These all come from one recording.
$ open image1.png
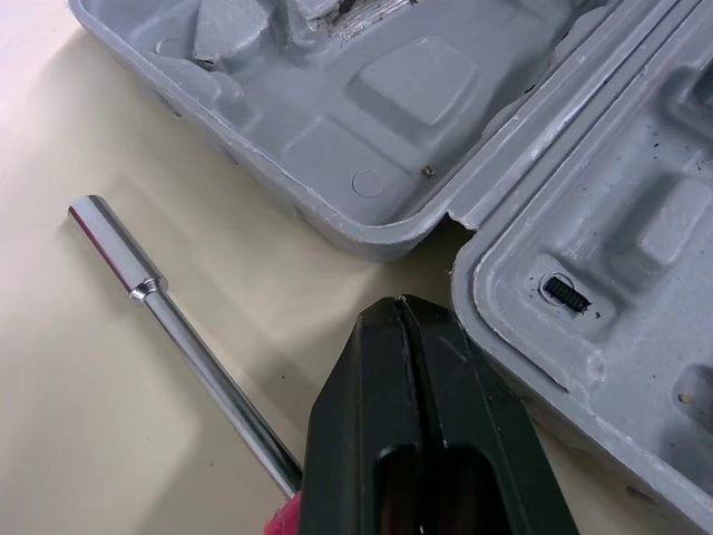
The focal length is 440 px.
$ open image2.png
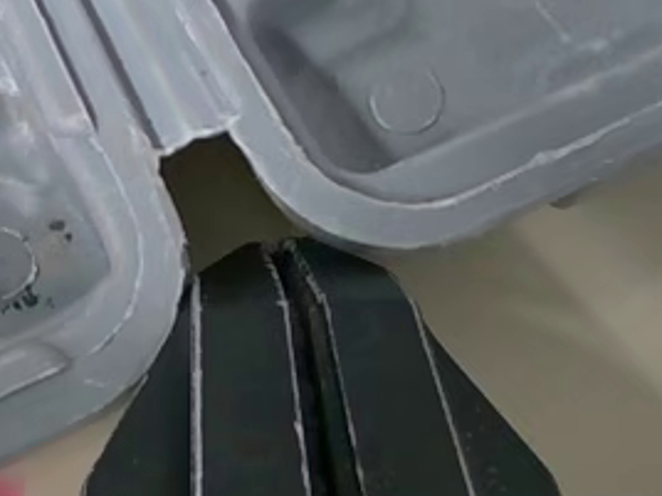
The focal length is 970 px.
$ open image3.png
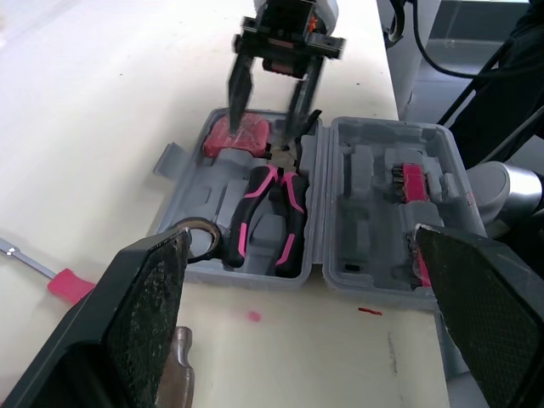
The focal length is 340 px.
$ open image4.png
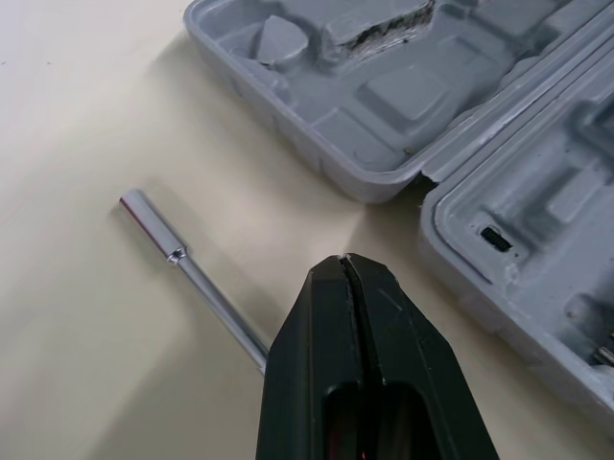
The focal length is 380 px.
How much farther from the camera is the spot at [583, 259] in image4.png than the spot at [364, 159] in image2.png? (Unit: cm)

2.1

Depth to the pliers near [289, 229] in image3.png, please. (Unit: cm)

25.3

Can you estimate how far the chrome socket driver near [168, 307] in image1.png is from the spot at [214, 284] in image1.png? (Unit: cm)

1.2

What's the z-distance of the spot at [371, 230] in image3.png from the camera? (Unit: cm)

26.4

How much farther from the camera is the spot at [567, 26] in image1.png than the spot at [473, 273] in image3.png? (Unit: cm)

6.0

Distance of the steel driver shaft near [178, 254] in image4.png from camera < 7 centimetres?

no

